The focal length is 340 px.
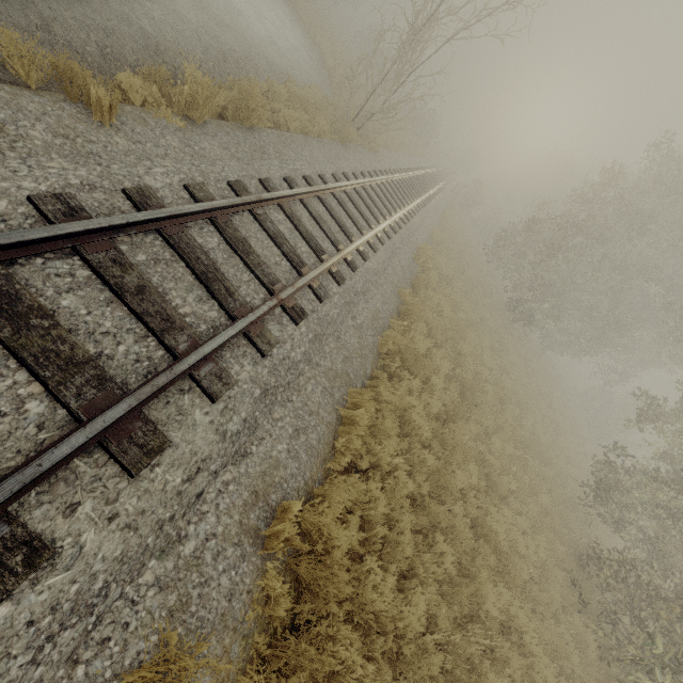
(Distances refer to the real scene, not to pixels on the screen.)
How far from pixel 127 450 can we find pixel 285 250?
4.06 metres

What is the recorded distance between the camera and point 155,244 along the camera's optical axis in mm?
3920

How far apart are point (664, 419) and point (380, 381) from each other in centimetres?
1343

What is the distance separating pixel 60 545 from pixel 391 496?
454 centimetres

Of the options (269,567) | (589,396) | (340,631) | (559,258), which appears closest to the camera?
(269,567)

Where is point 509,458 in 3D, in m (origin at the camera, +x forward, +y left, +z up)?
(10.93, -5.38, -3.74)

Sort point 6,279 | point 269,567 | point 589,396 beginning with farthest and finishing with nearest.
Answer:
1. point 589,396
2. point 269,567
3. point 6,279

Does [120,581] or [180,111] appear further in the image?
[180,111]

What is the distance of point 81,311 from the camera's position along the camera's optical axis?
9.80 ft

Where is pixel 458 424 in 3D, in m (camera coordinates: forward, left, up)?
(9.06, -3.10, -2.19)

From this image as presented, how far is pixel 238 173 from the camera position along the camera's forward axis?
19.8 ft

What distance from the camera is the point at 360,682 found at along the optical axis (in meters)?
3.81

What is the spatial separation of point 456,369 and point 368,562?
754cm

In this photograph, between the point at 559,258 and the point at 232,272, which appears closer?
the point at 232,272

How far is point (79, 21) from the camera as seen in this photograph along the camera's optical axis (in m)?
5.93

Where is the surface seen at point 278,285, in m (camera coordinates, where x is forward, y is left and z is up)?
(5.20, 0.97, 0.85)

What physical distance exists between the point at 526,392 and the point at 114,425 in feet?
58.8

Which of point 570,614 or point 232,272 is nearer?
point 232,272

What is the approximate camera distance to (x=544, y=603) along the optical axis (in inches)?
302

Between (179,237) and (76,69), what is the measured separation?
91.2 inches

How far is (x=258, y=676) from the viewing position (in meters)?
3.11

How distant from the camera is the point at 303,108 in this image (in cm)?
1202

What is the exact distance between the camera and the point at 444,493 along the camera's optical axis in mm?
6594
